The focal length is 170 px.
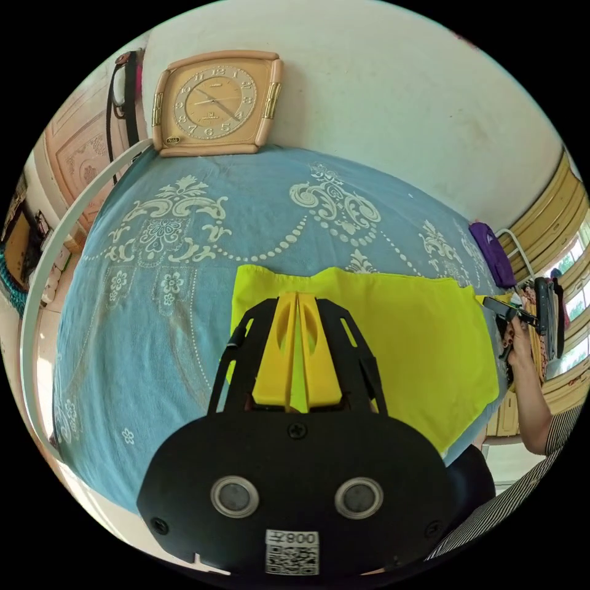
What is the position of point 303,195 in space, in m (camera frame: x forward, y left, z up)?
(0.367, -0.014, 0.249)

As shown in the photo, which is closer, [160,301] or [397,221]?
[160,301]

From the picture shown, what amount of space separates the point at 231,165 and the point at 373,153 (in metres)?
0.55

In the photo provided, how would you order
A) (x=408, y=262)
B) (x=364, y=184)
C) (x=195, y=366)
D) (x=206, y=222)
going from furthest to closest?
(x=364, y=184) > (x=408, y=262) > (x=206, y=222) > (x=195, y=366)

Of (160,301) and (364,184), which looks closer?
(160,301)

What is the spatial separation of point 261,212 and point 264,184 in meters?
0.11

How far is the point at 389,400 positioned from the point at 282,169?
0.58m

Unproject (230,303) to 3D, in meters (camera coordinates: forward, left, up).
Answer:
(0.232, 0.093, -0.004)

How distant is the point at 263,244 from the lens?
0.934 ft

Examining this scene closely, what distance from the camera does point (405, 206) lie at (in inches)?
18.83

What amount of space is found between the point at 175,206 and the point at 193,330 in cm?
28.3

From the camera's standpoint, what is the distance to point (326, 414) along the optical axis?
52 mm

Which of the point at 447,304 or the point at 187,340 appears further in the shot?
the point at 447,304

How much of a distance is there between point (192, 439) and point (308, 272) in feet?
0.87

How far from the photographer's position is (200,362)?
0.19 m

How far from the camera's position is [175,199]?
28.9 centimetres

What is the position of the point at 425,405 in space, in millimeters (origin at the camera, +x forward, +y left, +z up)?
(219, -226, -185)

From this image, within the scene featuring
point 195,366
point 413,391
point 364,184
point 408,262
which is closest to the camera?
point 195,366

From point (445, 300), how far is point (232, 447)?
0.48 meters

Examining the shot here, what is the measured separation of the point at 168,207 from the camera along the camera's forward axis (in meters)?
0.28

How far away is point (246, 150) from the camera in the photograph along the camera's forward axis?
0.40m

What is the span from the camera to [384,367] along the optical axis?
23.6cm

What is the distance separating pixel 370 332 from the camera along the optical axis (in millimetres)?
254
